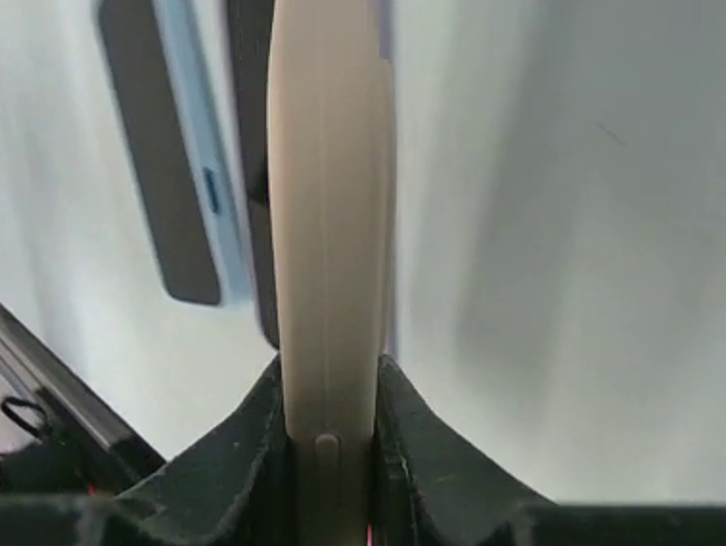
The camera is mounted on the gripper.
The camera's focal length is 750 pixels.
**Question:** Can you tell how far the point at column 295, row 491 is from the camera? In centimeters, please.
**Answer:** 9.6 cm

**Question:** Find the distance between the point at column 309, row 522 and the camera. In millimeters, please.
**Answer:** 106 mm

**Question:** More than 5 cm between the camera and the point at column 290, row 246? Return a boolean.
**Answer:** true

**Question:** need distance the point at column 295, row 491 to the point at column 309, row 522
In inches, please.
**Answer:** 0.5 in

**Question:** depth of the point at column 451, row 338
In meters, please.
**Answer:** 0.234 m

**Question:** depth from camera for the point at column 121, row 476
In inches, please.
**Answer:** 21.7 in

